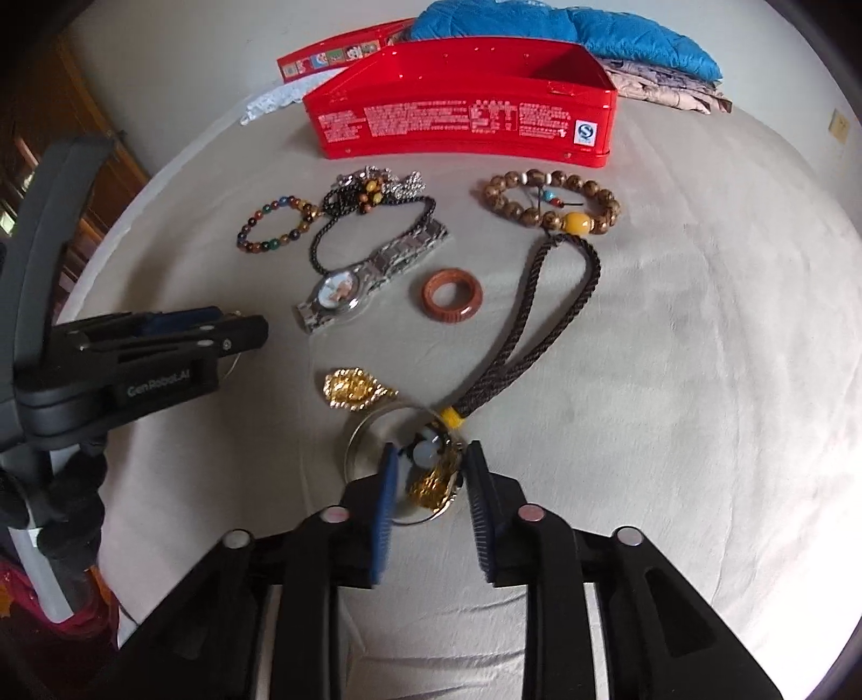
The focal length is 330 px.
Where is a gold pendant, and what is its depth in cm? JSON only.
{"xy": [351, 390], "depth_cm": 14.3}
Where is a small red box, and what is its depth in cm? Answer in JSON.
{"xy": [537, 98], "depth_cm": 16.0}
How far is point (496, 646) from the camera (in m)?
0.091
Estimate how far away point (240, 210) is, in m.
0.241
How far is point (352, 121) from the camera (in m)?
0.208
